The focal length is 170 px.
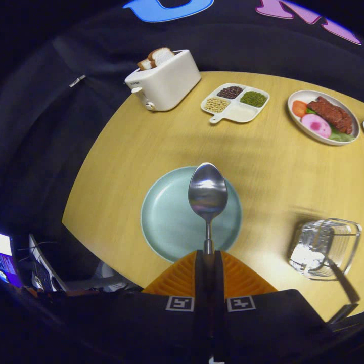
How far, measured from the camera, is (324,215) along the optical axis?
214 mm

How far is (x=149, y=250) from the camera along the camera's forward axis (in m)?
0.329

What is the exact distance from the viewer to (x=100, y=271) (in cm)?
117.8

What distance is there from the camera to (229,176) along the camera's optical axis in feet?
1.055

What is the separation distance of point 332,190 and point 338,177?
0.040m

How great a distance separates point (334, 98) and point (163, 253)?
24.37 inches

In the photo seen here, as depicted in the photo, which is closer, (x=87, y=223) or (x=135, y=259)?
(x=135, y=259)

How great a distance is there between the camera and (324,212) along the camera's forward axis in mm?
216

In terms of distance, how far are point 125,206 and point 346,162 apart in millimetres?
532

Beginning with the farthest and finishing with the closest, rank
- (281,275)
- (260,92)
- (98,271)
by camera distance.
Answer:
(98,271)
(260,92)
(281,275)

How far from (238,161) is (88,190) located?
1.500 ft

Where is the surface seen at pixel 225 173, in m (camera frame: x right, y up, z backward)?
(0.088, 0.021, -0.327)

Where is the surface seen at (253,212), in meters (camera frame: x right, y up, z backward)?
(0.128, -0.063, -0.278)

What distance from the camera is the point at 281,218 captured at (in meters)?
0.251

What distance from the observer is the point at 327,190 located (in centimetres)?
22.8

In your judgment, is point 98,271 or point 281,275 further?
point 98,271

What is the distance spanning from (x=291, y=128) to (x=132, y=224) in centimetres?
45.4

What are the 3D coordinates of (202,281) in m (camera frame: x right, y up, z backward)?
(0.010, -0.071, -0.086)

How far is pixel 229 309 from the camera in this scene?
0.051 metres

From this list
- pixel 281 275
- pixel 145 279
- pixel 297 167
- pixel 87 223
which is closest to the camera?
pixel 281 275

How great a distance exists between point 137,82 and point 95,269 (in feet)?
5.234

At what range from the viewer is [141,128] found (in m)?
0.486

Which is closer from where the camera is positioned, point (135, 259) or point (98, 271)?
point (135, 259)
